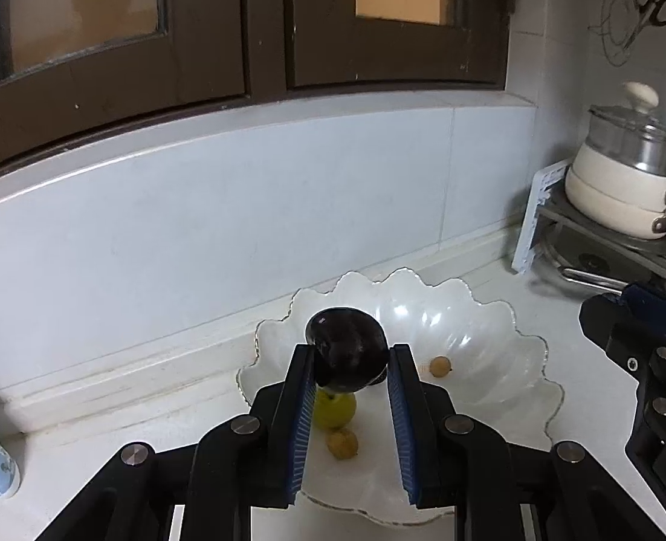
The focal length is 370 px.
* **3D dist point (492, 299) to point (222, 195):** 14.9 in
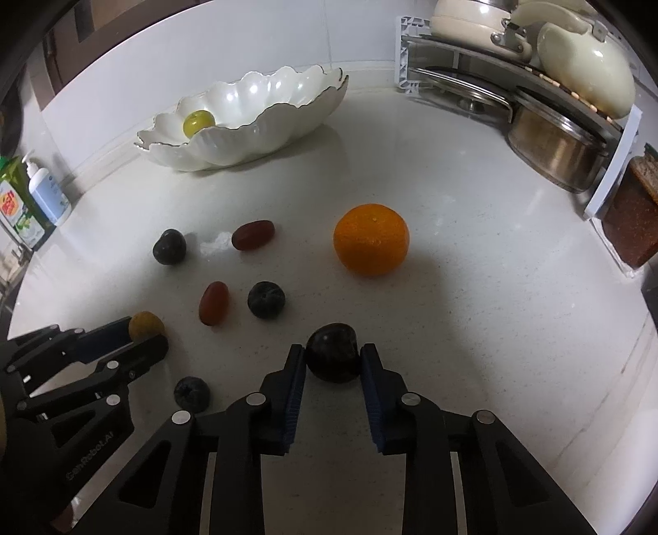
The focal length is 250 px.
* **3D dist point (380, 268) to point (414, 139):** 8.5 in
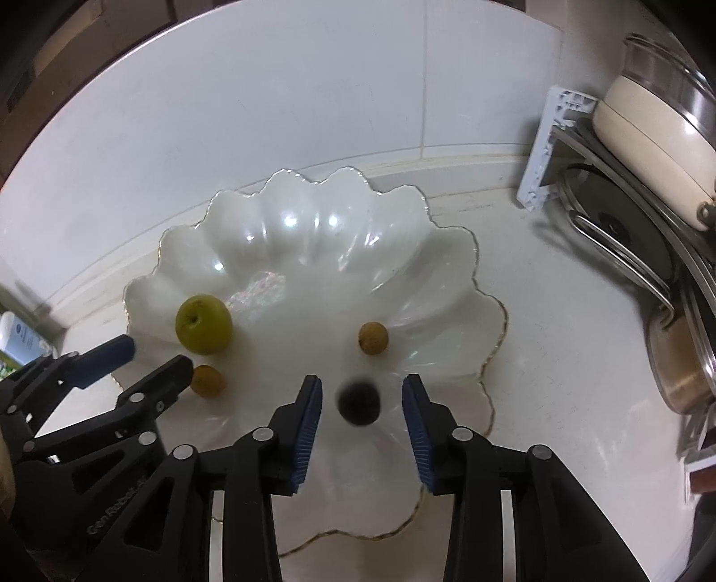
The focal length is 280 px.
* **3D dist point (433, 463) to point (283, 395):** 5.8 in
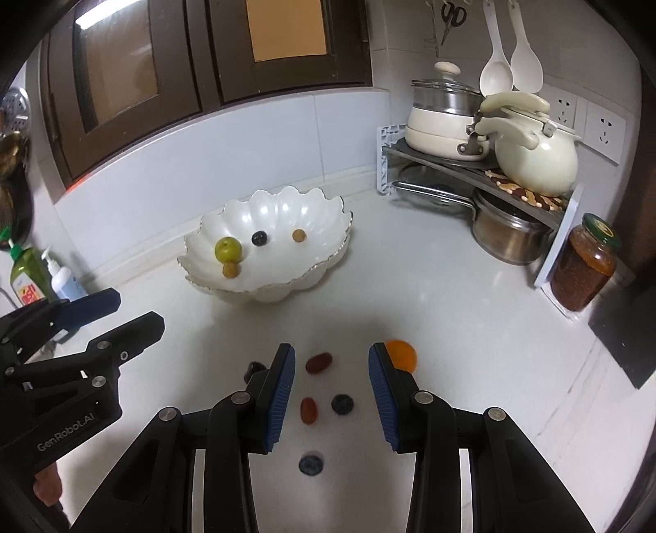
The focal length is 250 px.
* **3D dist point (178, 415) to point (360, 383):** 8.8 in
